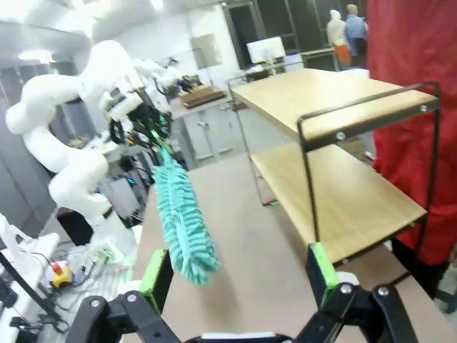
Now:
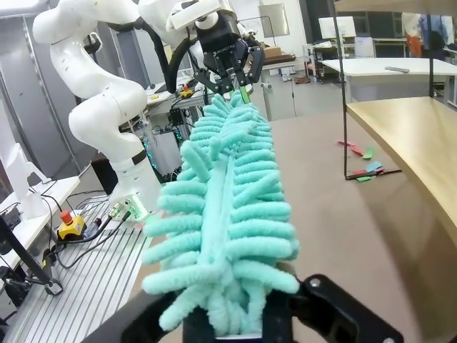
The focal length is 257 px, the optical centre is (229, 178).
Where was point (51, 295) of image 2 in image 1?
[60, 333]
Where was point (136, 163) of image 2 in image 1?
[106, 217]
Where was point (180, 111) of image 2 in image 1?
[129, 159]
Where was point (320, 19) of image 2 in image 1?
[248, 45]
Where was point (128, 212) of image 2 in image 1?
[107, 257]
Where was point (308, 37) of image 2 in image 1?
[241, 63]
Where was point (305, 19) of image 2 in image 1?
[236, 46]
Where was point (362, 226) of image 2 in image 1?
[273, 237]
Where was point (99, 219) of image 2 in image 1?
[84, 267]
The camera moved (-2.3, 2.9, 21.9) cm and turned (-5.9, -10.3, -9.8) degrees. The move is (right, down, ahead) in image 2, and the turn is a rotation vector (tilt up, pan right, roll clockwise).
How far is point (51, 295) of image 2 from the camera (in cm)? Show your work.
Same point in image 1: (60, 333)
Lens distortion: too large to triangulate
Depth ≈ 55.3 cm
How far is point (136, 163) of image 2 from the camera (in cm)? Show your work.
Same point in image 1: (106, 217)
Lens distortion: too large to triangulate
Depth ≈ 71.0 cm
